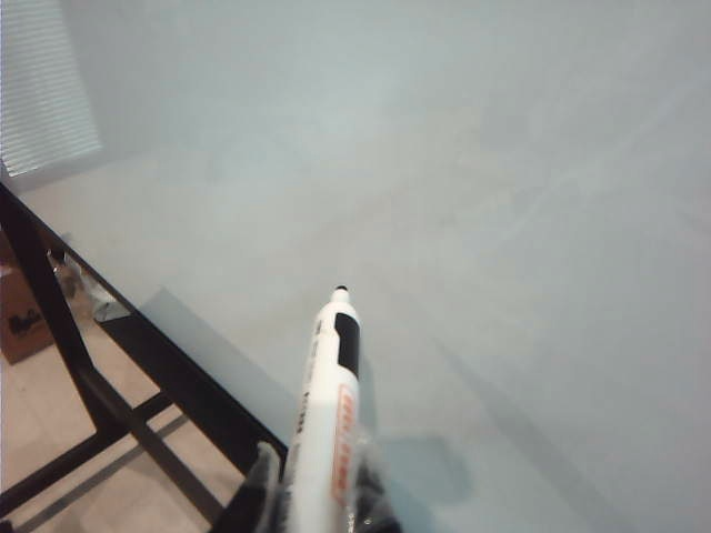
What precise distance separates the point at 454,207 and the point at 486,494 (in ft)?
0.47

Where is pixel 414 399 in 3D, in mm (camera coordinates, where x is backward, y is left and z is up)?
(-248, -26, -66)

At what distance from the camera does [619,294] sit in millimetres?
153

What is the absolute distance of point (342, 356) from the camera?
13.0 cm

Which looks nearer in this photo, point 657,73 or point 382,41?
point 657,73

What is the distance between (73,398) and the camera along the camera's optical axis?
122.1cm

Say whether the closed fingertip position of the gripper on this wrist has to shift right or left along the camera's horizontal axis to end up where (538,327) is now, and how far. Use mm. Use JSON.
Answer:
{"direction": "right", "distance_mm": 71}

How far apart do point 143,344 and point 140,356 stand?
0.02 m

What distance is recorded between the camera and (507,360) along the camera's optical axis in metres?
0.20

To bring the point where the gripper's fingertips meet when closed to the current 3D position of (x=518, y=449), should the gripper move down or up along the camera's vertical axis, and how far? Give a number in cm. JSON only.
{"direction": "down", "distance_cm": 4.0}

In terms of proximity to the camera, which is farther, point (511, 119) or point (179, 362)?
point (179, 362)

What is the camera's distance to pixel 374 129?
0.647 feet

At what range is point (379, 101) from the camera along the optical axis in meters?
0.19

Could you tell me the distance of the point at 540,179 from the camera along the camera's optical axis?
0.512 feet

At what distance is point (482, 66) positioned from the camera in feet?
0.51

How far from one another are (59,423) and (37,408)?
3.23 inches

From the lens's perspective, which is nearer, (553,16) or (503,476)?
(553,16)

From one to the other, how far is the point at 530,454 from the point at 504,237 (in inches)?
3.77

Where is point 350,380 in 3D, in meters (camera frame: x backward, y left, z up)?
(-0.124, 0.003, -0.028)

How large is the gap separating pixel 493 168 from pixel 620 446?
105 millimetres

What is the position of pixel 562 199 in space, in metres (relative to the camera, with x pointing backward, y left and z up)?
(-0.154, -0.061, 0.020)

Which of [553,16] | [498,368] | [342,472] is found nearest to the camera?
[342,472]

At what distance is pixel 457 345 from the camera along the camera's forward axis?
21.2cm

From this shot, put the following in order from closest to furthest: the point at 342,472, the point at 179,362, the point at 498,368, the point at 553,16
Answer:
the point at 342,472 < the point at 553,16 < the point at 498,368 < the point at 179,362

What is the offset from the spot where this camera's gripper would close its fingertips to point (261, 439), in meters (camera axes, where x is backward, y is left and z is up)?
(-0.319, 0.073, -0.105)

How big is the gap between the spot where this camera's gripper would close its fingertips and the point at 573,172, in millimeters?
109

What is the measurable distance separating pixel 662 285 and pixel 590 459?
7.9cm
